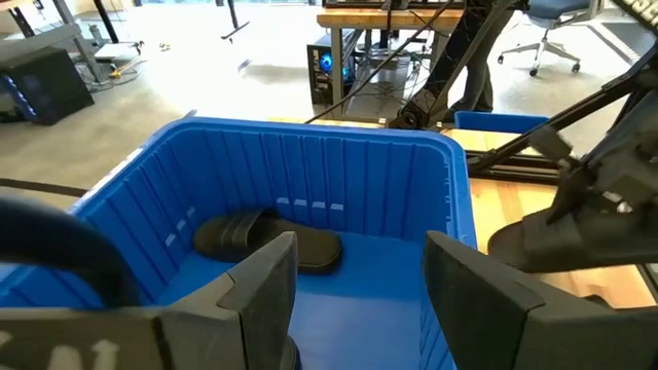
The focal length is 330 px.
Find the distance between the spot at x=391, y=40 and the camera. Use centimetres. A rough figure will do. 285 cm, roughly.
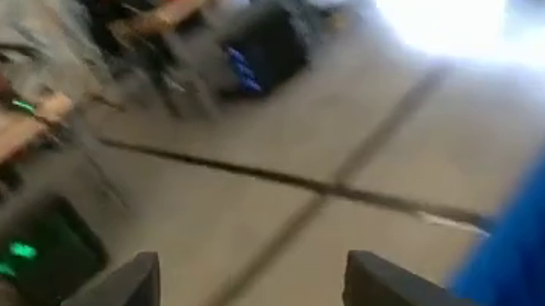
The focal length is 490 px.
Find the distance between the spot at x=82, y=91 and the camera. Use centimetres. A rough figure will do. 452 cm, roughly.
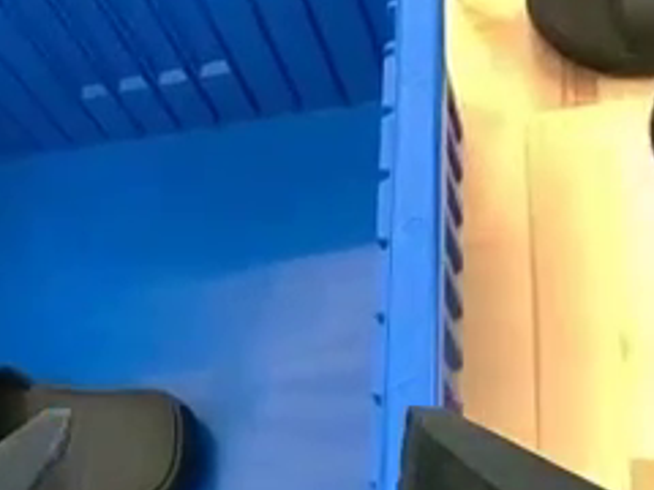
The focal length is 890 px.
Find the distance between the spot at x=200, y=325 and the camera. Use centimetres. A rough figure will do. 58 cm, roughly.
